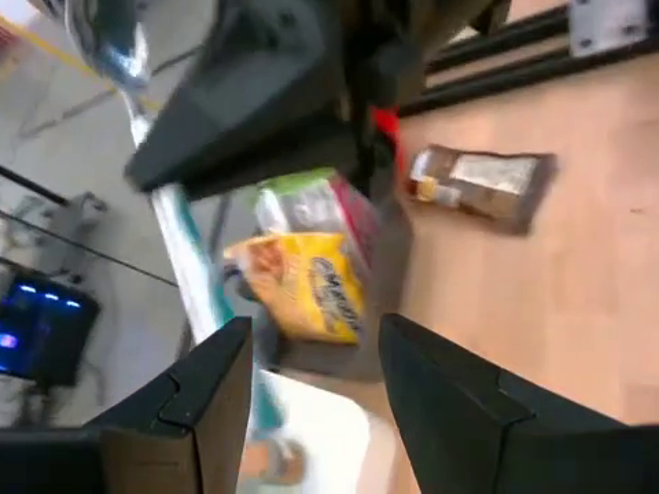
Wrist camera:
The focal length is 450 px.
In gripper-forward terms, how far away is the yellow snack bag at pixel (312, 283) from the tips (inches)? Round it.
10 inches
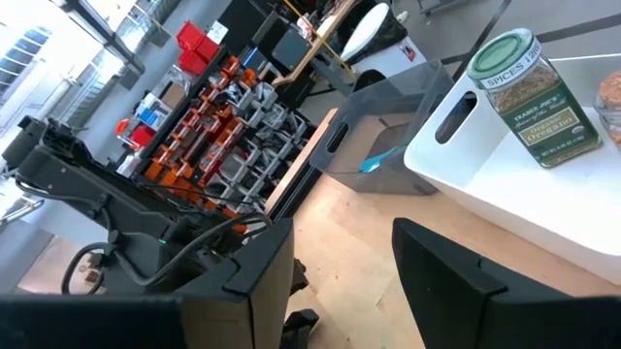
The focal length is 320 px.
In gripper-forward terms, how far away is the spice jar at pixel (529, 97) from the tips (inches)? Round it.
5 inches
